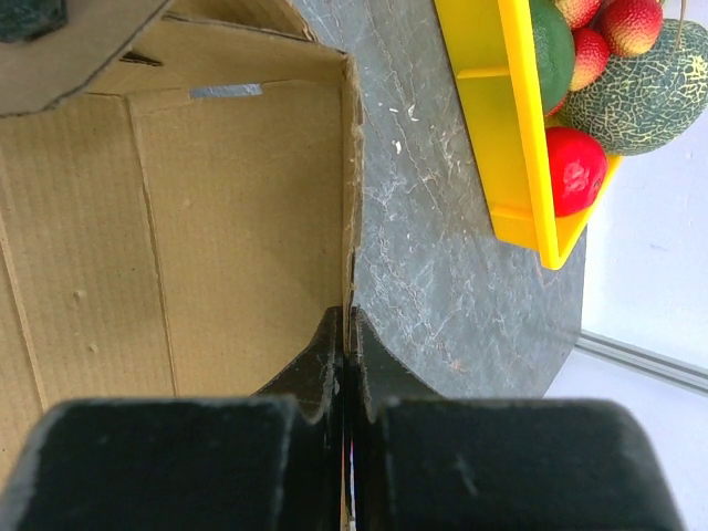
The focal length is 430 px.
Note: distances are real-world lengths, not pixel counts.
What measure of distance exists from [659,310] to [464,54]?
56.8 cm

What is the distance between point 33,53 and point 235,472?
0.08m

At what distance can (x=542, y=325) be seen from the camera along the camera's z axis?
0.57 meters

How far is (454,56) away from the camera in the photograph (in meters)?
0.28

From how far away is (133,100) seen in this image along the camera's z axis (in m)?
0.16

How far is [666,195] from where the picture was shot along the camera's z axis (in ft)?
1.77

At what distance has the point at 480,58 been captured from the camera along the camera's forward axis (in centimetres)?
26.9

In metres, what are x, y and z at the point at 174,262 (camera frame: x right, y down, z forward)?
(-0.073, -0.001, 0.177)

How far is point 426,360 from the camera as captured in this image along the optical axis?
0.37 m

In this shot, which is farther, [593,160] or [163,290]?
[593,160]

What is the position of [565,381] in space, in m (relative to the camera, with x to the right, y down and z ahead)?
(0.357, 0.192, 0.716)

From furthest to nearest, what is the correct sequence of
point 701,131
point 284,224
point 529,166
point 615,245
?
point 615,245 → point 701,131 → point 529,166 → point 284,224

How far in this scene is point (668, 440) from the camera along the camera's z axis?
60.6 cm

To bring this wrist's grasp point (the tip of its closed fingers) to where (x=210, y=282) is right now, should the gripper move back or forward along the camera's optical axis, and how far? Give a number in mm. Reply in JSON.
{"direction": "forward", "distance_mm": 27}

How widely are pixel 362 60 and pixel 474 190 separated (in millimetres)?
162

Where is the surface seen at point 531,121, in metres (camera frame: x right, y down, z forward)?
(0.112, -0.091, 0.269)

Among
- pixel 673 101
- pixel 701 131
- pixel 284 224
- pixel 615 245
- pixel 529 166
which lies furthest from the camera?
pixel 615 245

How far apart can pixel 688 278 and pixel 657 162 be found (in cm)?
17.7

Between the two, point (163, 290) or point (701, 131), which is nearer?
point (163, 290)

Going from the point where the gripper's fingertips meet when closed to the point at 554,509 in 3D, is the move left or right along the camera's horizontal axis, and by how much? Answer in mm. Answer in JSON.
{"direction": "right", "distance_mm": 16}

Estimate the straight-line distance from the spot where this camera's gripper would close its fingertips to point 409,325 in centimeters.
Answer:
19.8

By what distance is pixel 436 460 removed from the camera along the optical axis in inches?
1.23

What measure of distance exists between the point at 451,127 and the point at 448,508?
0.32 meters

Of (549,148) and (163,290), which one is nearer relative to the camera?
(163,290)

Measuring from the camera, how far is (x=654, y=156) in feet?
1.71

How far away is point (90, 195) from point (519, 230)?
317mm

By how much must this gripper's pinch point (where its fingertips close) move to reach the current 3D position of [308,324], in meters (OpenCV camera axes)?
(-0.015, 0.004, 0.018)
